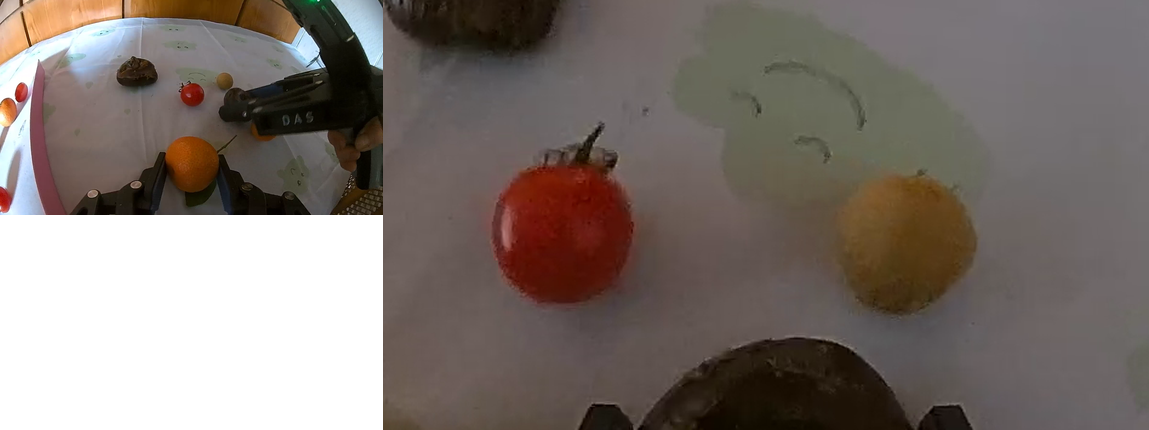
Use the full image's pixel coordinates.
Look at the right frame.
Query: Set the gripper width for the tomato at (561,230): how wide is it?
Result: Approx. 0.026 metres
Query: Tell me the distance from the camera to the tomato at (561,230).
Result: Approx. 0.124 metres
